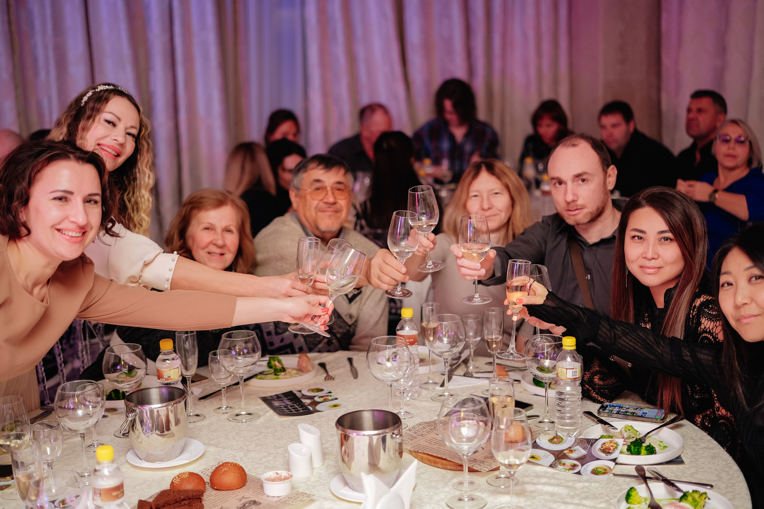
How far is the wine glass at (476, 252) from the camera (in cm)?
253.1
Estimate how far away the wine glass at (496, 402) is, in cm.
218.6
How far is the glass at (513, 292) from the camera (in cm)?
240.4
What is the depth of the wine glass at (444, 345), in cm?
270.8
